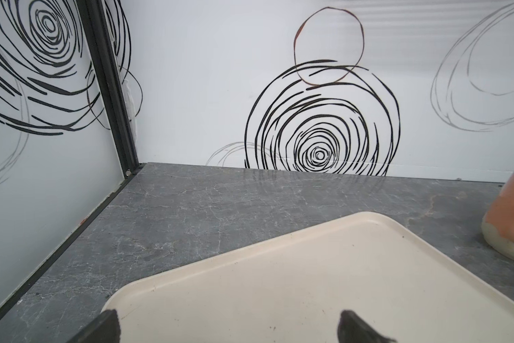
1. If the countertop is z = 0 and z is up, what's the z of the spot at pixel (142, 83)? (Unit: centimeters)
14.6 centimeters
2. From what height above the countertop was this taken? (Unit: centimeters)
21.9 centimeters
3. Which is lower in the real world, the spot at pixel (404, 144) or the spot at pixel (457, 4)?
the spot at pixel (404, 144)
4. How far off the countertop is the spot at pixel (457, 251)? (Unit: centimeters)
0.0 centimeters
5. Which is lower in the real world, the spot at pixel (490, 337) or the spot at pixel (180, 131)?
the spot at pixel (490, 337)
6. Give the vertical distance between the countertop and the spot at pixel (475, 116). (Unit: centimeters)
10.1 centimeters
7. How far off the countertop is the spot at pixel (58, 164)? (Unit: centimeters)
6.1 centimeters
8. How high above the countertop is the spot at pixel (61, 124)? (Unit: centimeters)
11.3 centimeters
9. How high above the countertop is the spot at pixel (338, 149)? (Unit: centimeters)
2.8 centimeters
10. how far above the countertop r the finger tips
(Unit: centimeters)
12.7 centimeters
